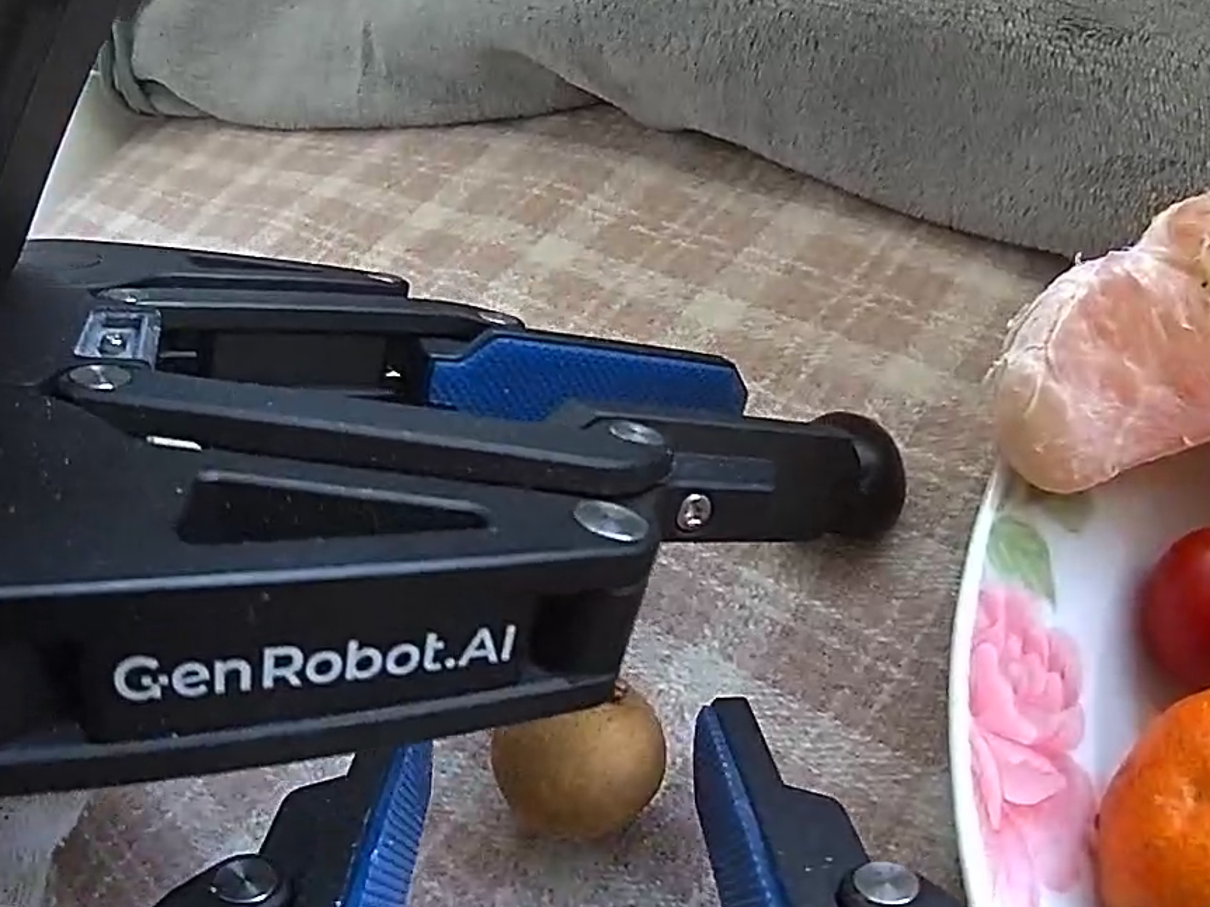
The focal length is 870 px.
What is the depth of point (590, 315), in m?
0.203
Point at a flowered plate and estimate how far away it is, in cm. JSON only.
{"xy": [1005, 737], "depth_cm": 9.8}
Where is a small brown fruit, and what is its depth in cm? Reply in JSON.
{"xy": [580, 768], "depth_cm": 12.0}
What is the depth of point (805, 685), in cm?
14.1
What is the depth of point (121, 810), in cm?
16.0
